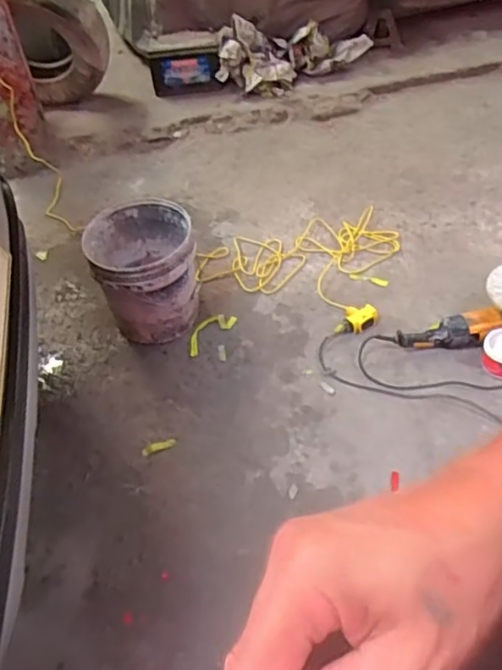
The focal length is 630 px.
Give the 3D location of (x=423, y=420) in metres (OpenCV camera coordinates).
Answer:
(0.423, 0.207, 1.571)

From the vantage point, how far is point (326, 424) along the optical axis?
1568mm

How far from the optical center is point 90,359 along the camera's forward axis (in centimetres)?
172.9

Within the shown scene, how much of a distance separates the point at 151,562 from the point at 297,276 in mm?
907

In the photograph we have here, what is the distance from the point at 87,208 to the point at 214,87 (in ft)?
2.467

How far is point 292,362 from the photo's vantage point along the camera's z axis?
5.493 feet

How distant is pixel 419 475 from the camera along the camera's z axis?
150.7 cm

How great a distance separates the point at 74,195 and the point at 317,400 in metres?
1.241

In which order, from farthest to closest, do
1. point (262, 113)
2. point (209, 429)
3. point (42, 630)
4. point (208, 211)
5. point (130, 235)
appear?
point (262, 113)
point (208, 211)
point (130, 235)
point (209, 429)
point (42, 630)

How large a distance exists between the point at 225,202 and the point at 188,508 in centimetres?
108.8

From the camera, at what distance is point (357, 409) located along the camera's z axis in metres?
1.587

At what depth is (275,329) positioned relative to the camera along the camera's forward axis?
69.29 inches

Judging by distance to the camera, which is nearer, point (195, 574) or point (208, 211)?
point (195, 574)

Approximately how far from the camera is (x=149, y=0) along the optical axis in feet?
7.907

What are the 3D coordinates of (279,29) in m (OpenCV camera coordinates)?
(0.122, -1.286, 2.552)

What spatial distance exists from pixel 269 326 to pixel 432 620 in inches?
60.88

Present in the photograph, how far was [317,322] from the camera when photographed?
1762 mm

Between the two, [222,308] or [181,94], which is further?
[181,94]

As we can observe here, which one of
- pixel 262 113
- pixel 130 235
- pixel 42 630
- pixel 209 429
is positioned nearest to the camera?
pixel 42 630

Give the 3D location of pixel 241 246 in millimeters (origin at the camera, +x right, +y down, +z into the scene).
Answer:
(-30, -282, 1957)

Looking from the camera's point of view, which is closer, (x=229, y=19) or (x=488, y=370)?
(x=488, y=370)

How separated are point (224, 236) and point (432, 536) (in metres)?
1.828

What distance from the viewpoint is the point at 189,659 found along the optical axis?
4.076 feet
